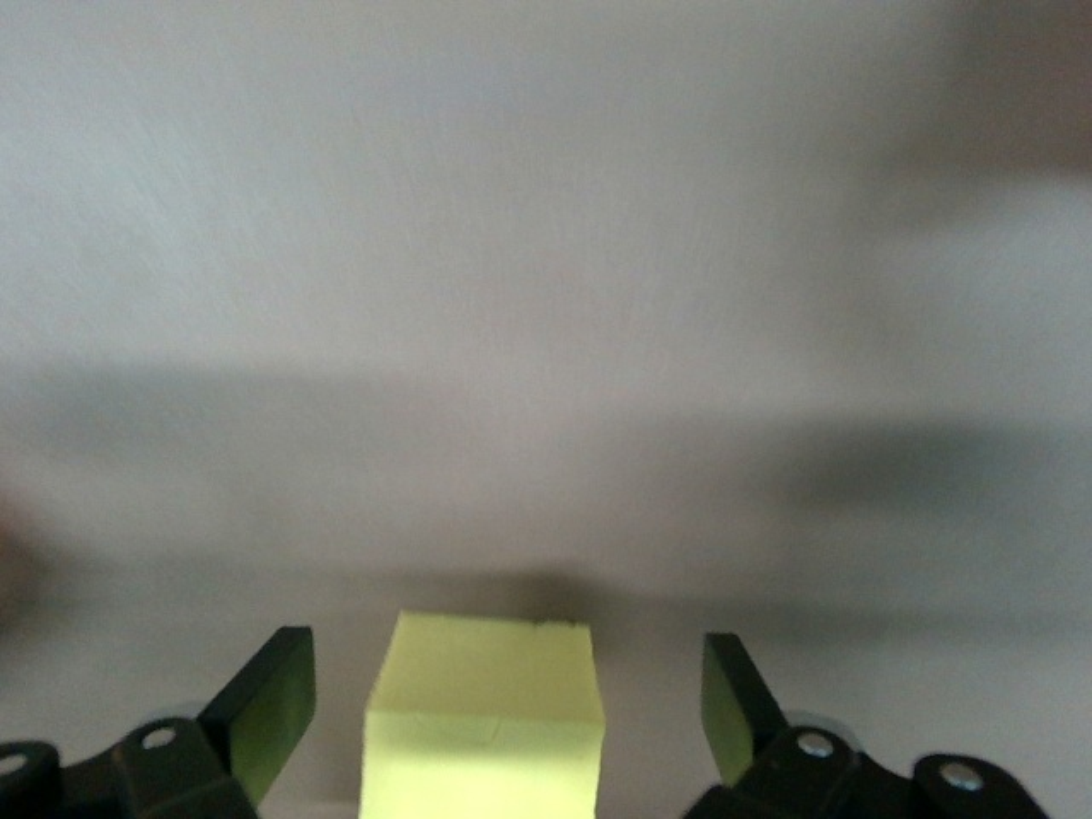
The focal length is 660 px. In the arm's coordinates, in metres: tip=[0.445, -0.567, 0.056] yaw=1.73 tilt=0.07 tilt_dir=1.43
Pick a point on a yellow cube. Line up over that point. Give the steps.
Yellow cube: at (485, 712)
Spot straight below the gripper: (509, 581)
Error right in the image ≈ -0.006 m
Error up in the image ≈ -0.015 m
Image right, in the arm's axes = (cos(yaw), sin(yaw)) = (cos(1.73), sin(1.73)) = (-0.159, 0.987)
Image up, in the arm's axes = (-sin(yaw), cos(yaw)) = (-0.987, -0.159)
Move = error right × image right + error up × image up = -0.006 × (-0.159, 0.987) + (-0.015) × (-0.987, -0.159) = (0.016, -0.004) m
Target = tip + move = (0.445, -0.567) + (0.016, -0.004) = (0.461, -0.571) m
Length of the move = √(0.016² + (-0.004)²) = 0.016 m
Already lined up (within 0.02 m)? 0.016 < 0.02, so yes
